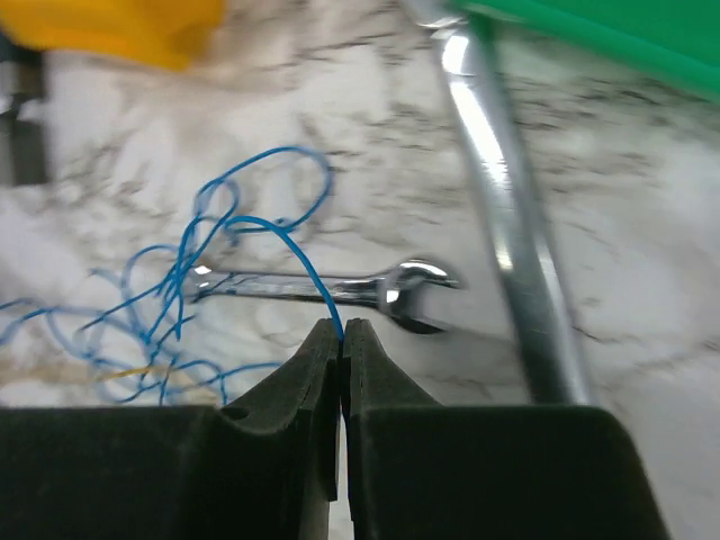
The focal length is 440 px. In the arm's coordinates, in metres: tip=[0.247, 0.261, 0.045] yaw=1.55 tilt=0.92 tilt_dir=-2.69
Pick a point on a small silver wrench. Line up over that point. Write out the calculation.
Small silver wrench: pixel (388, 291)
Going straight down, the gripper lands at: (381, 318)
Error right in the picture ≈ 0.004 m
Error up in the picture ≈ 0.010 m
Picture right, in the arm's axes = (cos(yaw), sin(yaw)) = (cos(1.55), sin(1.55)) = (0.021, 1.000)
Picture up, in the arm's axes = (-sin(yaw), cos(yaw)) = (-1.000, 0.021)
Move = error right * picture right + error up * picture up = 0.004 * (0.021, 1.000) + 0.010 * (-1.000, 0.021) = (-0.010, 0.004) m
Goal = tip + move = (0.247, 0.261) + (-0.010, 0.004) = (0.237, 0.265) m
Length of the move = sqrt((-0.010)^2 + 0.004^2) = 0.011 m
Lined up to begin with (within 0.02 m)? 0.011 < 0.02, so yes
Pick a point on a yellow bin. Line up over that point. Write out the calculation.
Yellow bin: pixel (159, 33)
Going straight down, the gripper lands at: (381, 318)
Error right in the picture ≈ -0.072 m
Error up in the picture ≈ 0.109 m
Picture right, in the arm's axes = (cos(yaw), sin(yaw)) = (cos(1.55), sin(1.55)) = (0.021, 1.000)
Picture up, in the arm's axes = (-sin(yaw), cos(yaw)) = (-1.000, 0.021)
Move = error right * picture right + error up * picture up = -0.072 * (0.021, 1.000) + 0.109 * (-1.000, 0.021) = (-0.111, -0.070) m
Goal = tip + move = (0.247, 0.261) + (-0.111, -0.070) = (0.136, 0.191) m
Length of the move = sqrt((-0.111)^2 + (-0.070)^2) = 0.131 m
Lined up to begin with (within 0.02 m)? 0.131 >= 0.02, so no
